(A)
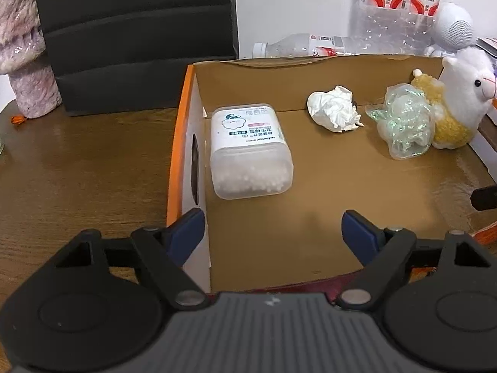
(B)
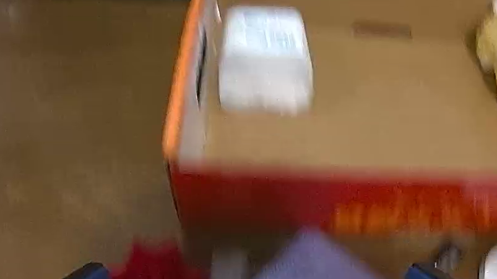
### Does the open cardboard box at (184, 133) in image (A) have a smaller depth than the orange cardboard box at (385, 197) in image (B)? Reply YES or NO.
YES.

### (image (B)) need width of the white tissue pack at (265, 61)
~0.063 m.

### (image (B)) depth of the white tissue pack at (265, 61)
~0.309 m.

